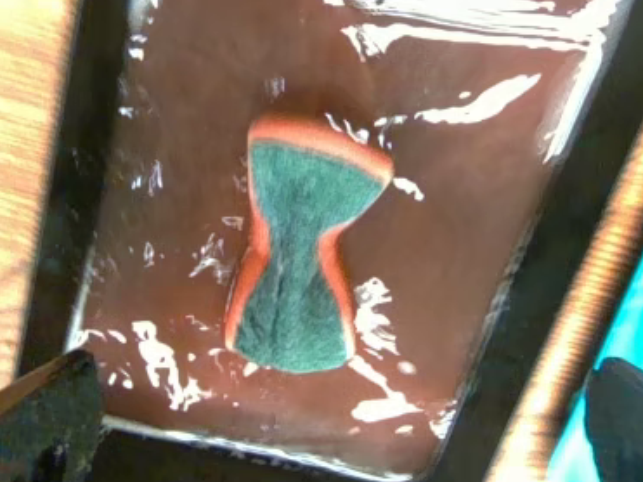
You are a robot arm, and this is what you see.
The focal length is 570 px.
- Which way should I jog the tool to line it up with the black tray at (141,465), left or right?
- left
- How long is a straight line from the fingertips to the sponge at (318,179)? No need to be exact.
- about 0.10 meters
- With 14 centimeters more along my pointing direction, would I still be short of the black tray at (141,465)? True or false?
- false
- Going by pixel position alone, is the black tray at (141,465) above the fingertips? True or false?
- false
